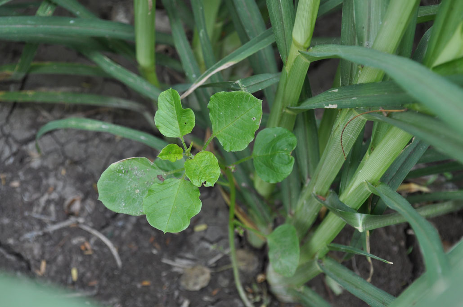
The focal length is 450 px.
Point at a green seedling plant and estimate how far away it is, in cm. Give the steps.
Pixel: (191, 168)
Endpoints: (105, 205), (284, 128)
Size in the image = sqrt((284 - 105)^2 + (205 - 128)^2) = 195 px
Real size ≈ 9.5 cm
Depth = focal length * real size / size in the image = 450 * 9.5 / 195 = 21.9 cm
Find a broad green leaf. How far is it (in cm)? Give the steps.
Pixel: (102, 128)
Endpoints: (43, 125), (168, 143)
Size in the image = sqrt((168 - 43)^2 + (143 - 125)^2) = 126 px
Real size ≈ 8.7 cm
Depth = focal length * real size / size in the image = 450 * 8.7 / 126 = 31.1 cm
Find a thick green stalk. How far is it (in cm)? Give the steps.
Pixel: (356, 190)
Endpoints: (303, 262), (402, 130)
Size in the image = sqrt((402 - 303)^2 + (262 - 130)^2) = 165 px
Real size ≈ 8.4 cm
Depth = focal length * real size / size in the image = 450 * 8.4 / 165 = 22.9 cm
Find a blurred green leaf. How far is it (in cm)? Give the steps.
Pixel: (127, 184)
Endpoints: (105, 205), (152, 162)
Size in the image = sqrt((152 - 105)^2 + (205 - 162)^2) = 64 px
Real size ≈ 3.2 cm
Depth = focal length * real size / size in the image = 450 * 3.2 / 64 = 22.5 cm
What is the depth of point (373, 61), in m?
0.177
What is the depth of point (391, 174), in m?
0.232
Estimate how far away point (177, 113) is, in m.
0.213
